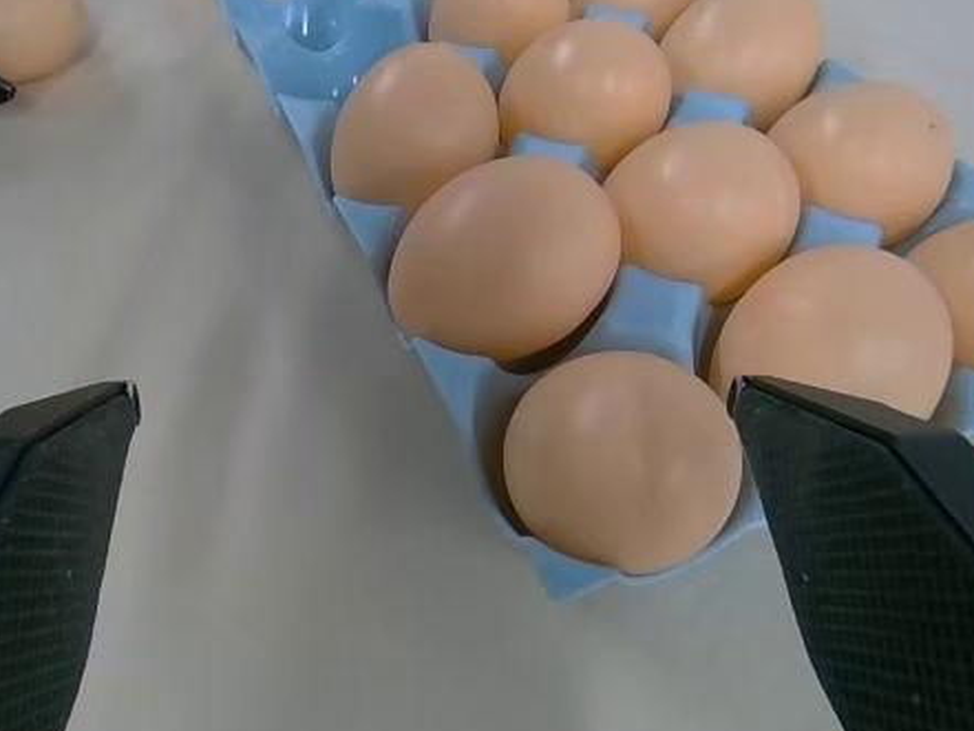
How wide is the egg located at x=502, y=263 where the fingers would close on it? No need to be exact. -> Something like 2 inches.
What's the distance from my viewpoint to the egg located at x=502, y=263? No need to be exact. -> Depth: 7 inches.
